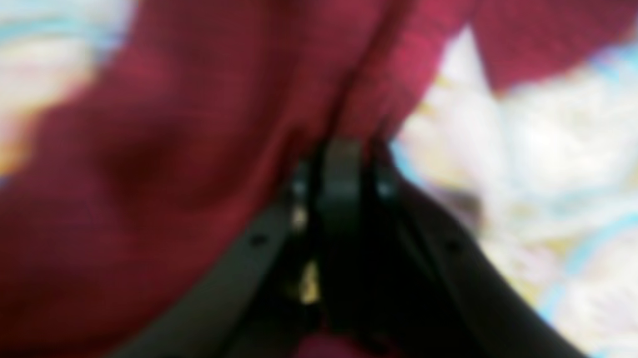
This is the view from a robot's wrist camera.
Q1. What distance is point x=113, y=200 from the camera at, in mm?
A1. roughly 117 millimeters

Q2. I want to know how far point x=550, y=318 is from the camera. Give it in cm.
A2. roughly 12.7 centimeters

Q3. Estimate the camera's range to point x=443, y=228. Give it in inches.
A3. roughly 3.3 inches

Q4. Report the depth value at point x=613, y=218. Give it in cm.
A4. roughly 12.4 centimeters

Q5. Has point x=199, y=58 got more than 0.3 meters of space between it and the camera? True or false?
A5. false

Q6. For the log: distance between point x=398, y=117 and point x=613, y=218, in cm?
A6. roughly 7.0 centimeters

